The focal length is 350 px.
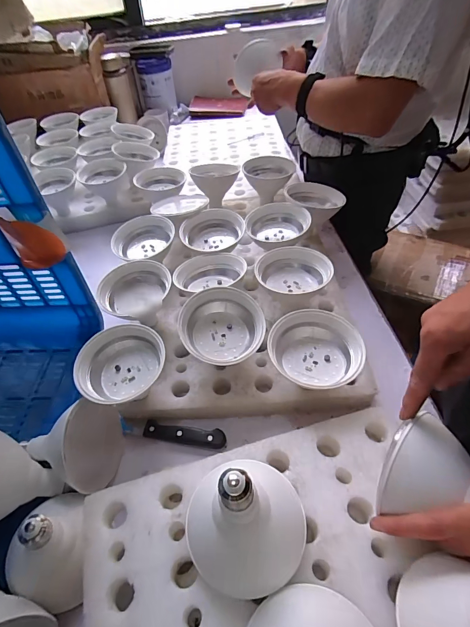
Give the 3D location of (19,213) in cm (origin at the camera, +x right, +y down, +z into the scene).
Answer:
(-28.4, -13.1, 45.1)

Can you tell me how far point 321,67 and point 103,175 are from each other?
1.718 feet

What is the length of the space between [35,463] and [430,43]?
2.558ft

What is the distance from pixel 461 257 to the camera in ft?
3.43

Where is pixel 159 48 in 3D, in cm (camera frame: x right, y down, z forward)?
(-26.9, -93.6, 125.4)

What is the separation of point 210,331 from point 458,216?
104.2 cm

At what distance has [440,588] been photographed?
26.7cm

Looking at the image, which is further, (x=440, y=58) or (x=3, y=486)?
(x=440, y=58)

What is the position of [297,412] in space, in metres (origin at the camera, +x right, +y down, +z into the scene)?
(0.089, 0.144, 0.500)

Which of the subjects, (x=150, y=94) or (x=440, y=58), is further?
(x=150, y=94)

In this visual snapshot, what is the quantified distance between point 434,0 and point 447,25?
0.126 feet

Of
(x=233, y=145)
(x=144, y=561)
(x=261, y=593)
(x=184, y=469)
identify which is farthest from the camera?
(x=233, y=145)

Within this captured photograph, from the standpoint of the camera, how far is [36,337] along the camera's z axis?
1.966 feet

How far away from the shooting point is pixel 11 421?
19.52 inches

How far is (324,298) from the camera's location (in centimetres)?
61.2

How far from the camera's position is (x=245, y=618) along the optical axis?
28.9cm

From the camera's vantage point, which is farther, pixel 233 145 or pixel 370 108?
pixel 233 145

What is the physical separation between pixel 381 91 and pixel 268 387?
0.50 m

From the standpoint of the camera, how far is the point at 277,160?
801mm

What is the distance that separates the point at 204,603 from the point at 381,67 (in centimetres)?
73.3

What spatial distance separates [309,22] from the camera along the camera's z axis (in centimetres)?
132.0

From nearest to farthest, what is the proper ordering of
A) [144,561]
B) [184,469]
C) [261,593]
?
[261,593]
[144,561]
[184,469]

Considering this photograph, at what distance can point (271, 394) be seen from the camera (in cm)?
48.9
